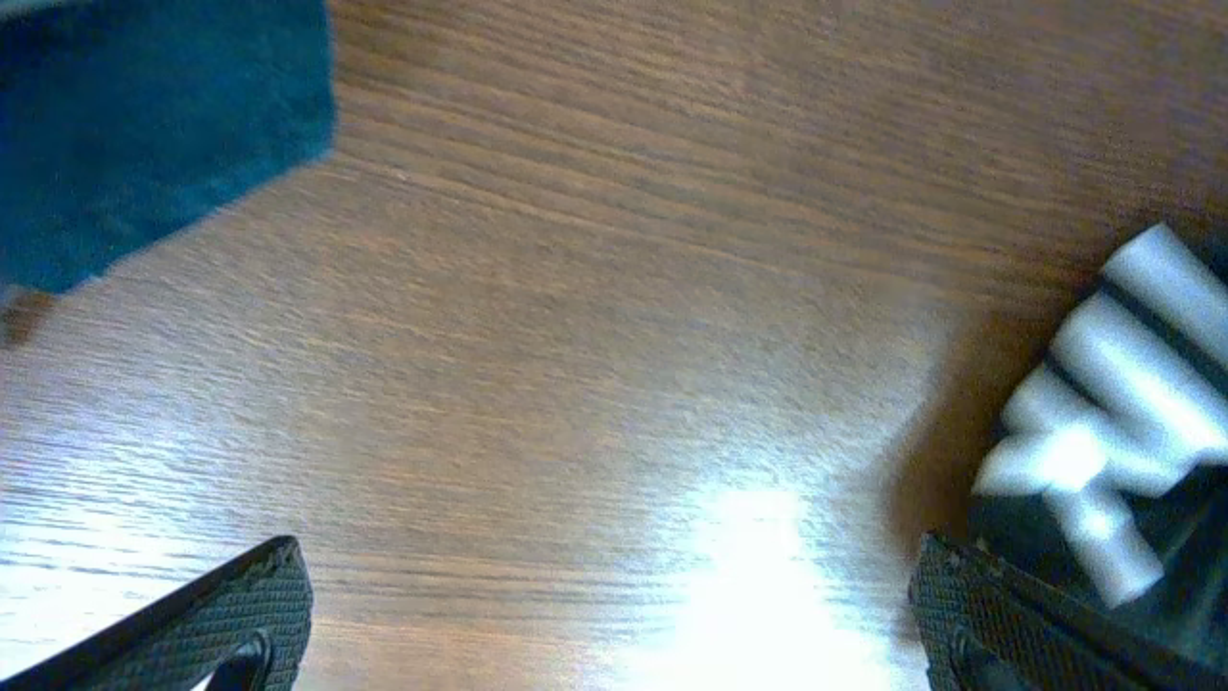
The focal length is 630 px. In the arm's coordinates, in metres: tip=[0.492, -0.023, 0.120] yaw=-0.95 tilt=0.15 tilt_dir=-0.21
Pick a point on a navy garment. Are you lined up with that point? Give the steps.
Navy garment: at (167, 93)
Where the gripper would land: (571, 317)
Gap right in the image ≈ -0.082 m
Gap up in the image ≈ 0.068 m
Image right, in the arm's axes = (cos(yaw), sin(yaw)) = (cos(-0.95), sin(-0.95)) = (0.582, -0.813)
Image up, in the arm's axes = (-sin(yaw), cos(yaw)) = (0.813, 0.582)
Move = gap right × image right + gap up × image up = -0.082 × (0.582, -0.813) + 0.068 × (0.813, 0.582) = (0.008, 0.106) m
Target = tip + move = (0.492, -0.023) + (0.008, 0.106) = (0.500, 0.083) m
Length of the move = √(0.008² + 0.106²) = 0.106 m
Lined up (within 0.02 m)? 0.106 ≥ 0.02, so no
